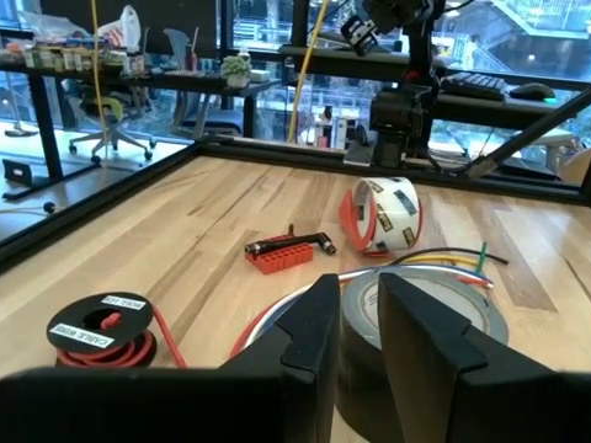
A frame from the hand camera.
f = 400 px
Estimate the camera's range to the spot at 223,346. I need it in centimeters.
31.9 centimeters.
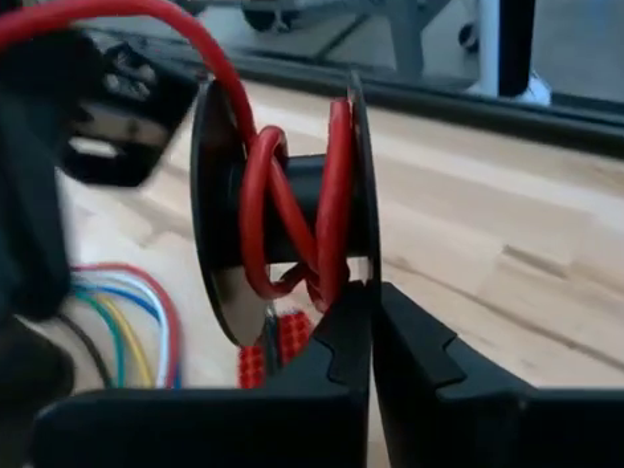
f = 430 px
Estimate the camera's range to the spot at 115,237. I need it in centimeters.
39.5 centimeters.
